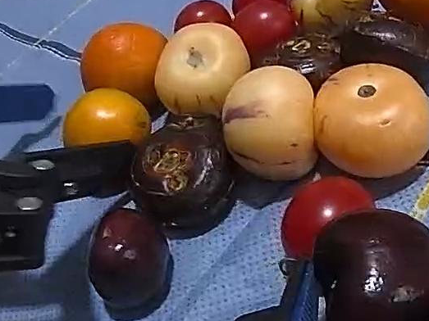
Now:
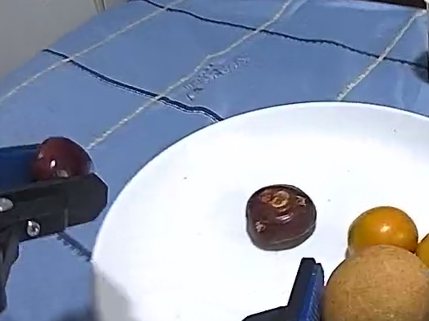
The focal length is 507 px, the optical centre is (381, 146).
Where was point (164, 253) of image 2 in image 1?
out of view
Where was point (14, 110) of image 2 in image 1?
out of view
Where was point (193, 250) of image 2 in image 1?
out of view
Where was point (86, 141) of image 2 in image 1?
out of view
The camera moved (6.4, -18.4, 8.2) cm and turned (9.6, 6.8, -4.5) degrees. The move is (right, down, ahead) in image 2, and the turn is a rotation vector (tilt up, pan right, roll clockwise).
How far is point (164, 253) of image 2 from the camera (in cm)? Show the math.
Same point in image 1: out of view, so can't triangulate
Estimated depth ≈ 27.8 cm
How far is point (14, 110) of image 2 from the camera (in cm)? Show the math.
Same point in image 1: out of view, so can't triangulate
Estimated depth ≈ 41.2 cm
